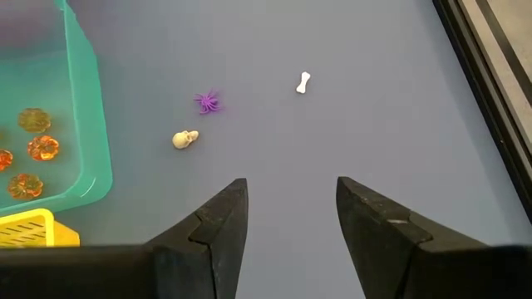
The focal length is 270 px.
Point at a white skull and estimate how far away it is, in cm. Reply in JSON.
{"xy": [184, 139], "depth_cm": 25.7}
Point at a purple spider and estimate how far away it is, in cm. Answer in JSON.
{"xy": [207, 101], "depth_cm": 27.9}
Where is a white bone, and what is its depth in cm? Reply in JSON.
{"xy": [303, 82], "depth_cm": 29.4}
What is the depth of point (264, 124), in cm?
28.0
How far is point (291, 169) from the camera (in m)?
0.267
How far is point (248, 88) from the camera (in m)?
0.293
